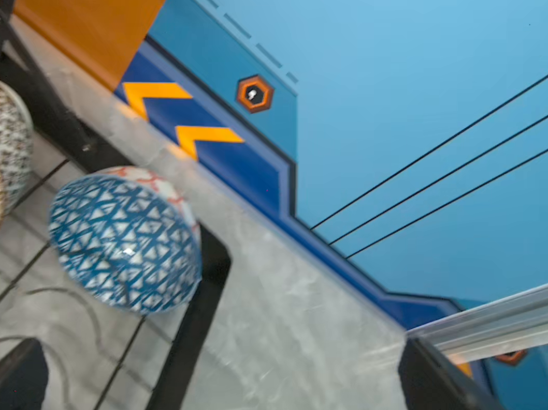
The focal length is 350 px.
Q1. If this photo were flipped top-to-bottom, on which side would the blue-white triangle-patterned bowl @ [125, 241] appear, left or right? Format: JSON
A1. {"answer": "left"}

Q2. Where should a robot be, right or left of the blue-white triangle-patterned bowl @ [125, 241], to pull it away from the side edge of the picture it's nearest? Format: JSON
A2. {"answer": "right"}

